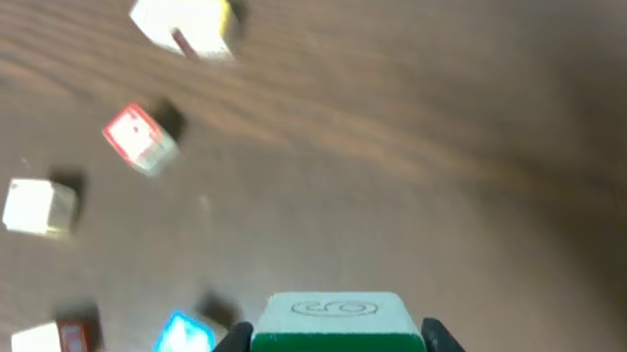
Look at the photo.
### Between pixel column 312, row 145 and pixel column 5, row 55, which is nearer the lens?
Pixel column 312, row 145

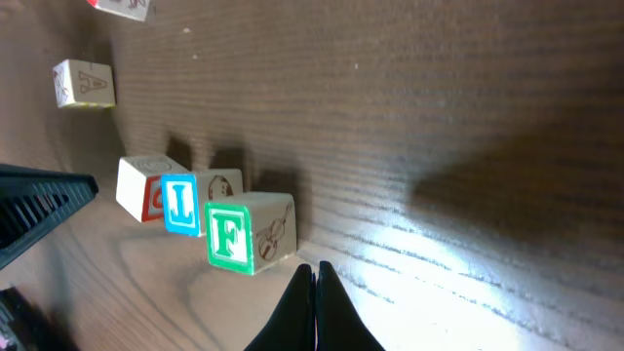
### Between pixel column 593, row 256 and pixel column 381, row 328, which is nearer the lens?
Pixel column 593, row 256

